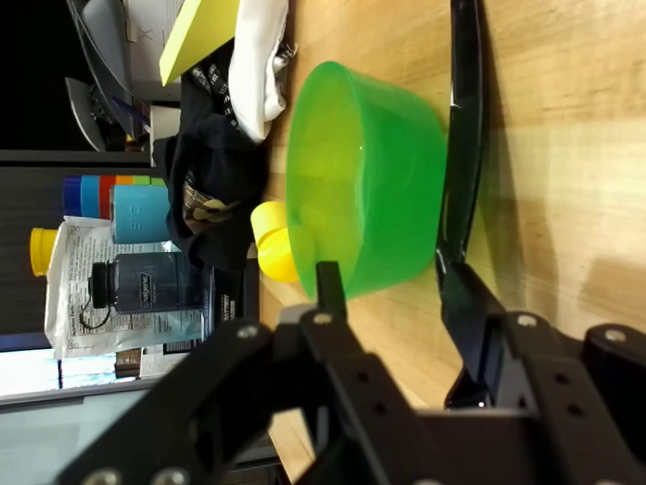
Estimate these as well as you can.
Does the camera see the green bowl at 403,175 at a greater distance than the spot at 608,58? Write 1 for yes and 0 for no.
1

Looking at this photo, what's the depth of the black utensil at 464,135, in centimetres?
20.2

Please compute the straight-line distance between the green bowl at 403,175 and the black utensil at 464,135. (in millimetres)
30

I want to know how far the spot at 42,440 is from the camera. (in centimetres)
307.6

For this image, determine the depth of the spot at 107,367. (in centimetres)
440.8

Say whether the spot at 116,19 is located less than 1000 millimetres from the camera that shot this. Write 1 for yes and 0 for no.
1

